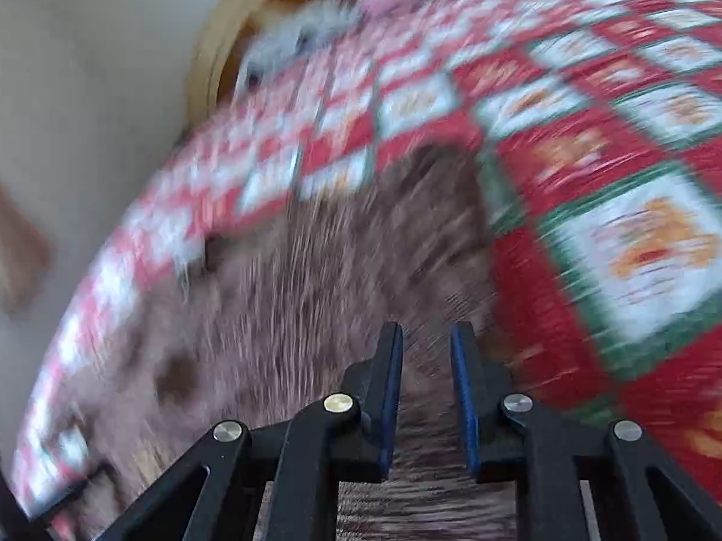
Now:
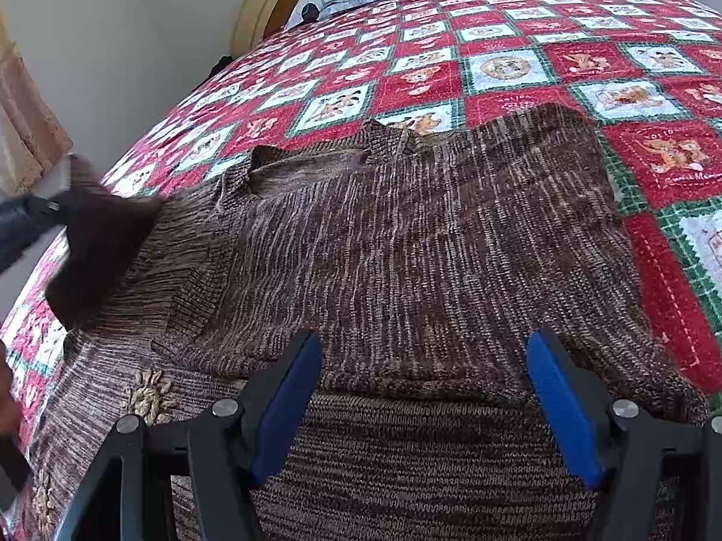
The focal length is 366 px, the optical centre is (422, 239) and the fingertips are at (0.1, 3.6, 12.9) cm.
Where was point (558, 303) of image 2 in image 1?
[421, 340]
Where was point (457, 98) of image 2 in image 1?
[370, 144]
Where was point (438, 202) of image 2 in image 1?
[338, 257]
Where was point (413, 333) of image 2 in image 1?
[315, 378]
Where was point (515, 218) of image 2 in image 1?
[393, 261]
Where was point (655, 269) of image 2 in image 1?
[525, 284]
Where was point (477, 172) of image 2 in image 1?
[369, 221]
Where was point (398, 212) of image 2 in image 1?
[308, 274]
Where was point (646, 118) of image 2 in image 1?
[542, 120]
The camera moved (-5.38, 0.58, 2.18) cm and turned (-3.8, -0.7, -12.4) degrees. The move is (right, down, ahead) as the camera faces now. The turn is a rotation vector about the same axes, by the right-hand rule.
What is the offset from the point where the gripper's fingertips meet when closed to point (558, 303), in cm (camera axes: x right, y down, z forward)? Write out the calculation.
In image 1: (421, 340)
Lens distortion: small
Corrected for the turn = (421, 340) rotated by (3.8, 0.7, 12.4) degrees = (407, 312)
Parallax in x = 407 − 558 = -151 px
Pixels from centre = 407 − 422 = -15 px
Depth = (focal length × move right − pixels from centre × move ahead) ÷ parallax = (366 × (-5.38) − (-15) × 2.18) ÷ (-151) = (-1969.08 − (-32.7)) ÷ (-151) = -1936.38 ÷ (-151) = 12.8 cm
Right of the camera ≈ 5.0 cm
Down from the camera ≈ 2.4 cm
From the fingertips = (right, down, depth) − fingertips = (5.0, 2.4, 12.8) − (0.1, 3.6, 12.9) = (4.9, -1.2, -0.1) cm
Would the fingertips close on that exact spot? maybe
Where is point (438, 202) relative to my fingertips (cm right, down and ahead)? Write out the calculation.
In image 1: (338, 257)
Lens distortion: small
Corrected for the turn = (338, 257) rotated by (3.8, 0.7, 12.4) degrees = (343, 215)
Parallax in x = 343 − 438 = -95 px
Pixels from centre = 343 − 422 = -79 px
Depth = (focal length × move right − pixels from centre × move ahead) ÷ parallax = (366 × (-5.38) − (-79) × 2.18) ÷ (-95) = (-1969.08 − (-172.22)) ÷ (-95) = -1796.86 ÷ (-95) = 18.9 cm
Right of the camera = (x − centre x) × depth ÷ focal length = (438 − 422) × 18.9 ÷ 366 = 0.8 cm
Down from the camera = (y − centre y) × depth ÷ focal length = (202 − 239) × 18.9 ÷ 366 = -1.9 cm
From the fingertips = (right, down, depth) − fingertips = (0.8, -1.9, 18.9) − (0.1, 3.6, 12.9) = (0.7, -5.5, 6.0) cm
Would the fingertips close on that exact spot? no
